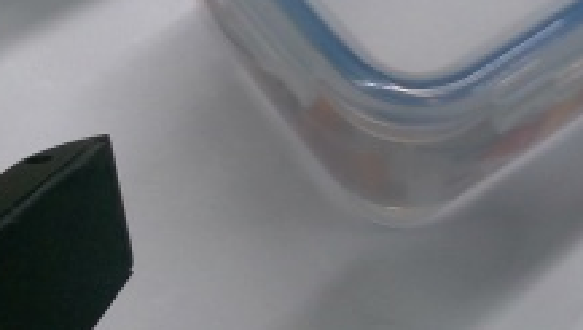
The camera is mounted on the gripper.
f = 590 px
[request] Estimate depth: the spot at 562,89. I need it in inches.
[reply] It's about 4.2in away.
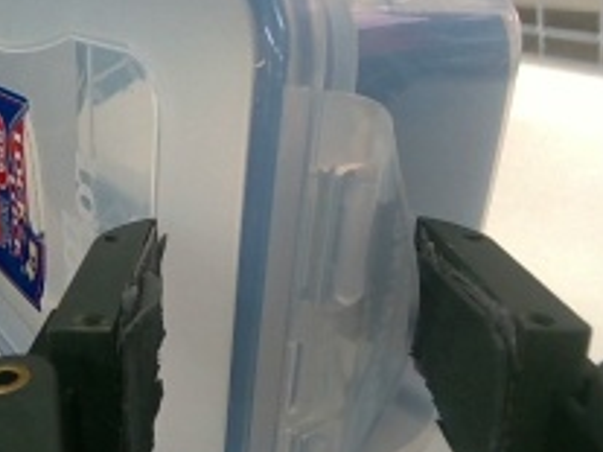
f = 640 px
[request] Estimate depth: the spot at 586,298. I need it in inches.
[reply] It's about 16.3in away.
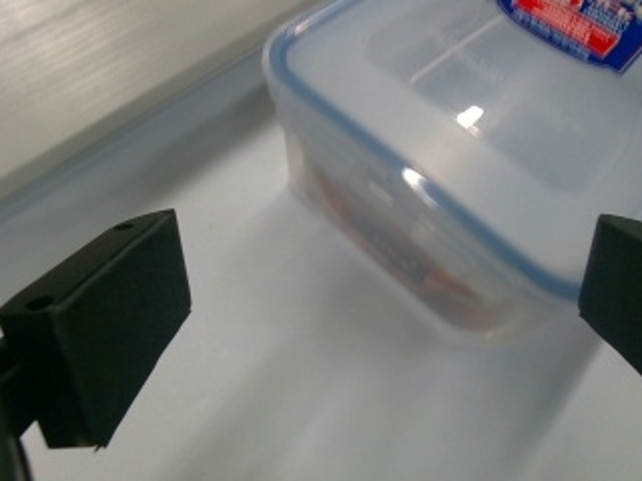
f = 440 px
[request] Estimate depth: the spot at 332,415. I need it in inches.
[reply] It's about 5.8in away.
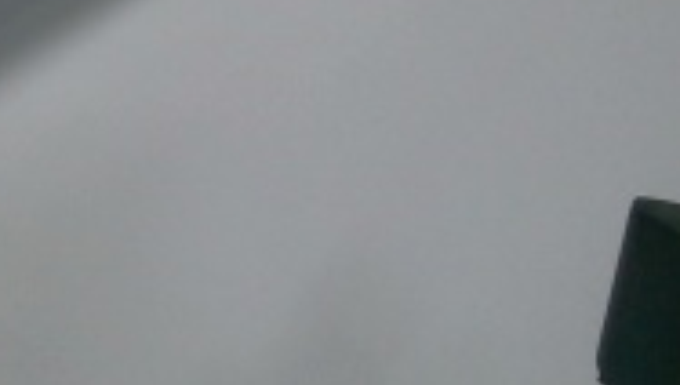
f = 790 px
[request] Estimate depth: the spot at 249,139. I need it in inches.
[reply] It's about 7.8in away.
